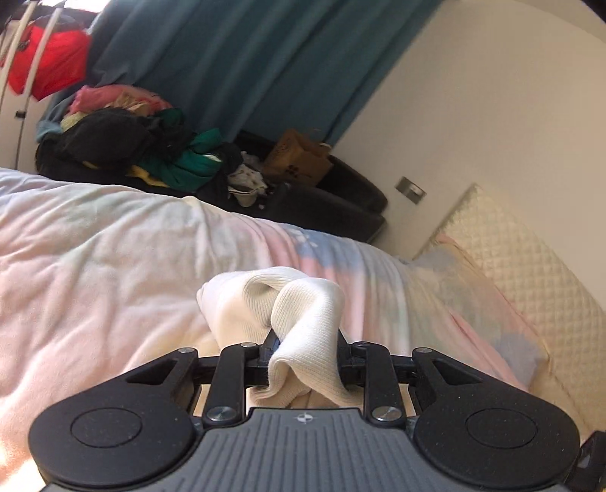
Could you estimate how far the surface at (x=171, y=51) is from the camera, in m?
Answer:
about 0.907 meters
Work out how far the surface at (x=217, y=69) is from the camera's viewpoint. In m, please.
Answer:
about 1.092 meters
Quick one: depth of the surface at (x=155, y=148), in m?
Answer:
about 0.769 meters
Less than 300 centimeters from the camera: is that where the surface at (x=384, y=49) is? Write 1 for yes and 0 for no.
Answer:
1
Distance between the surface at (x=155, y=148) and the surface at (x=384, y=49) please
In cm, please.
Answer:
about 156.2 centimeters
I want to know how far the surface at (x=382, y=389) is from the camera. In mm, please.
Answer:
about 74 millimeters
